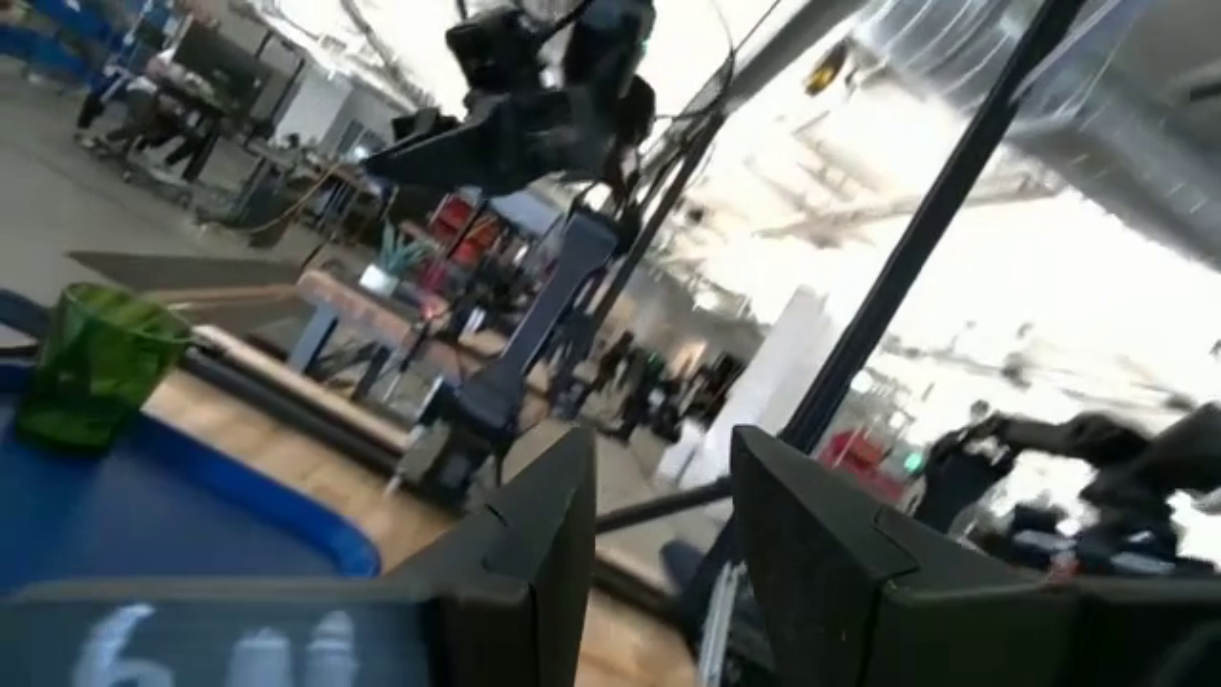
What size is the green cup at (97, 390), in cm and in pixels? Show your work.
Physical span ≈ 12.9 cm
Opposite edges: (74, 452), (134, 295)
Span in the image = √((134 - 74)² + (452 - 295)²) = 168 px
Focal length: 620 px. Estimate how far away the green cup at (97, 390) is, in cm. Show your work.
Distance = focal length · physical span / span in the image = 620 · 12.9 / 168 = 47.6 cm
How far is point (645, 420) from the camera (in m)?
1.922
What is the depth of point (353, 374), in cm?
205.7
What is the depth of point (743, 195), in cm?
513.6
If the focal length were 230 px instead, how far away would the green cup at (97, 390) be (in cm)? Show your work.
Distance = focal length · physical span / span in the image = 230 · 12.9 / 168 = 17.7 cm
